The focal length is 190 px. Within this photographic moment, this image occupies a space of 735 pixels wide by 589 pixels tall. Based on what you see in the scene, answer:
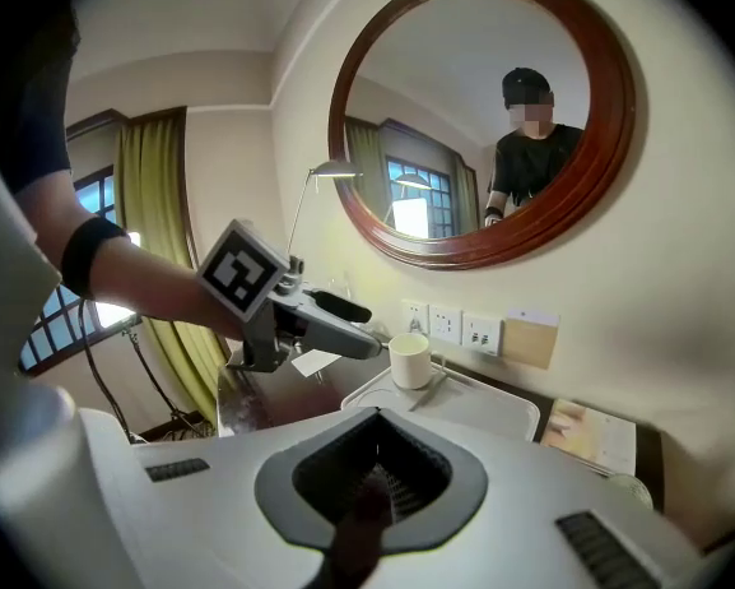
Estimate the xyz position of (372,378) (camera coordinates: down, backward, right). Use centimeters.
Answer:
(20.8, -45.1, 1.2)

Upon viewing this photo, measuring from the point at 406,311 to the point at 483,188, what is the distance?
36.8cm

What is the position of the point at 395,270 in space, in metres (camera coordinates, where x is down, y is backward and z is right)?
(-0.069, -0.556, 0.082)

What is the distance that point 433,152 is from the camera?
1.147 feet

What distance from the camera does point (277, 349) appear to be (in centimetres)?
17.8

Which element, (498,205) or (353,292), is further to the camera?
(353,292)

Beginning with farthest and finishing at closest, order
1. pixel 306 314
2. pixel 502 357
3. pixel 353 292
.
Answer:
pixel 353 292
pixel 502 357
pixel 306 314

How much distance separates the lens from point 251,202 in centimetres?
109.5

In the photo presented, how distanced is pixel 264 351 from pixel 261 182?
1375 mm

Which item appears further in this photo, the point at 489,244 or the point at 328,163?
the point at 328,163

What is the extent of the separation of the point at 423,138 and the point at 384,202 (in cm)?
19.4

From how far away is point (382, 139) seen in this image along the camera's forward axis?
446 millimetres

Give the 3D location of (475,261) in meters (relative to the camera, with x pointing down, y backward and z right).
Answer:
(-0.065, -0.336, 0.207)

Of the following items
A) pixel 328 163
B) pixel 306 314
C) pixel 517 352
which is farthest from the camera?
pixel 328 163

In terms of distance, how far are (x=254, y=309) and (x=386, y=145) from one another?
520 millimetres

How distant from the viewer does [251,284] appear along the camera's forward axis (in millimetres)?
147

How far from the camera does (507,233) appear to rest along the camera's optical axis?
0.276m

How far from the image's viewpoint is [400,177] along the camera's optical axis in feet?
1.451

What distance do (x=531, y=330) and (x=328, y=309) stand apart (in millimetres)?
374

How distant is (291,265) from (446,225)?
12.76 inches

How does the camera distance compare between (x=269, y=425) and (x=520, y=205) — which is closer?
(x=520, y=205)

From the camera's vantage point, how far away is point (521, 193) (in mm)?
243

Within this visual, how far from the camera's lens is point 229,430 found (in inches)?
12.99
